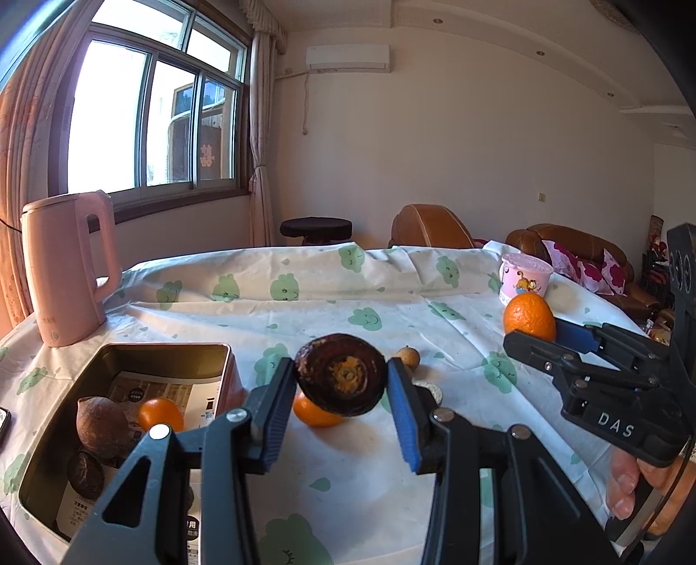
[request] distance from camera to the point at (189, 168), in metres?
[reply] 1.46 m
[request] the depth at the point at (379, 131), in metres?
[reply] 2.10 m
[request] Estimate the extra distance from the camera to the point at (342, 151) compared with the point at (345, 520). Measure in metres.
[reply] 2.10 m
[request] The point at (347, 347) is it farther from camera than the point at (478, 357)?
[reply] No
